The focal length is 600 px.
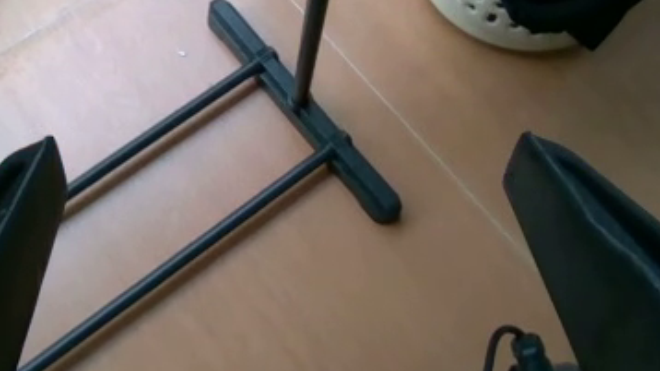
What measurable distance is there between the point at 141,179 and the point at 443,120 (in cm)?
41.6

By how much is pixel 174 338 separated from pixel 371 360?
23.6cm

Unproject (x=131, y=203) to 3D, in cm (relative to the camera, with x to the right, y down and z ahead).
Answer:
(-25.1, 2.3, 73.3)

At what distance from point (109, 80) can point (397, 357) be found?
1.686 feet

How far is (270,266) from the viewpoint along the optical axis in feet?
2.435

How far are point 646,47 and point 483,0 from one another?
0.293m

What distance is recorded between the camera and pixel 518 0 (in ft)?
2.240

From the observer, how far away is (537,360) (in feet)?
1.790

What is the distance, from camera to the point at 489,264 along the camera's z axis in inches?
31.32

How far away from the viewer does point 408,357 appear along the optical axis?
0.738 m

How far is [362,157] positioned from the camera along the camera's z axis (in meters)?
0.794

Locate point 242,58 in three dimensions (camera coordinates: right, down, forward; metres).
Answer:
(-0.122, -0.175, 0.816)

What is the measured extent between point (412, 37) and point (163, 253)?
469 mm

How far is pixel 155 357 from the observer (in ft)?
2.242

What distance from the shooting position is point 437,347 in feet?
2.455

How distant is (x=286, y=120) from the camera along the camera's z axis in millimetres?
808

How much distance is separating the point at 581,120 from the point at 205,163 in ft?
1.709

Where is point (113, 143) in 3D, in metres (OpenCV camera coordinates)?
(-0.283, -0.055, 0.753)
